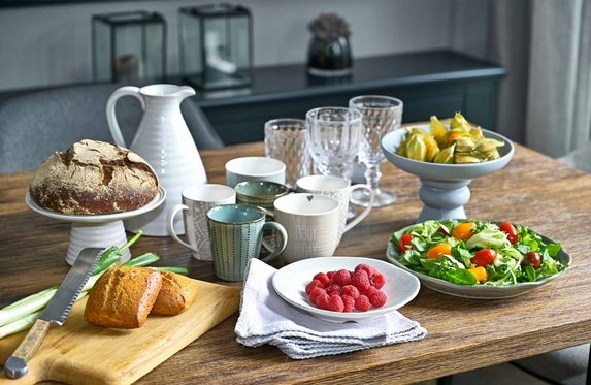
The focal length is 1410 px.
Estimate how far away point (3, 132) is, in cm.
287.1
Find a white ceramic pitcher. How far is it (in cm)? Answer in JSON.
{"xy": [161, 149], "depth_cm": 231.3}
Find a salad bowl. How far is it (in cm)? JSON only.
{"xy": [479, 288], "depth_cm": 204.8}
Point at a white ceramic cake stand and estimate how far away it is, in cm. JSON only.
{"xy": [97, 226], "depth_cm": 219.0}
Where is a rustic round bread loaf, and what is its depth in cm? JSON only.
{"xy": [94, 180], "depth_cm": 211.9}
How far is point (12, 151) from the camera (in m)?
2.873
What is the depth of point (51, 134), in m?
2.933
